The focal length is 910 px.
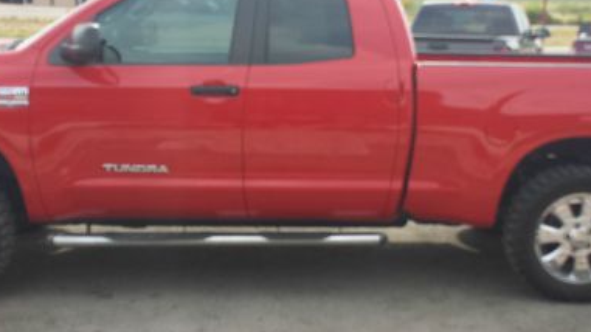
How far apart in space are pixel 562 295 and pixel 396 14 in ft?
6.16

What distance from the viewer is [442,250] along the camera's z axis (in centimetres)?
646

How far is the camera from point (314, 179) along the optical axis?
201 inches

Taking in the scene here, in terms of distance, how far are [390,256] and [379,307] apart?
3.64 feet

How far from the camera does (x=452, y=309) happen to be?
205 inches

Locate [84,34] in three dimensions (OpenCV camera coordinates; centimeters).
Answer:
(-112, -70, 481)

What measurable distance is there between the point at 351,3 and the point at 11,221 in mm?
2296

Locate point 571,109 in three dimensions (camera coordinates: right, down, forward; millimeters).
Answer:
(1547, -317, 5060)

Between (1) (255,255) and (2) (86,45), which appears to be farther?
(1) (255,255)

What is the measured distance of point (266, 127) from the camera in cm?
501

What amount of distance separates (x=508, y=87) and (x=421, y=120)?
521 millimetres

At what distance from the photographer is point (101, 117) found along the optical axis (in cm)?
498

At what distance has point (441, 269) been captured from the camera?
601cm

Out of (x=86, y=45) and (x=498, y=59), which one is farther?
(x=498, y=59)

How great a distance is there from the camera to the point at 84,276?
5.74 m

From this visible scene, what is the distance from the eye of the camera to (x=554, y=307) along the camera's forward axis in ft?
17.2

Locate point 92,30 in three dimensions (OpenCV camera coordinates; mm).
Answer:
(-1081, -722, 4817)

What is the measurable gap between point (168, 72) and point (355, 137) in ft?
3.60

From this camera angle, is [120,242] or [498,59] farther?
[498,59]

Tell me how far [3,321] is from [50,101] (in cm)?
121

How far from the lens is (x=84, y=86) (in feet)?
16.3
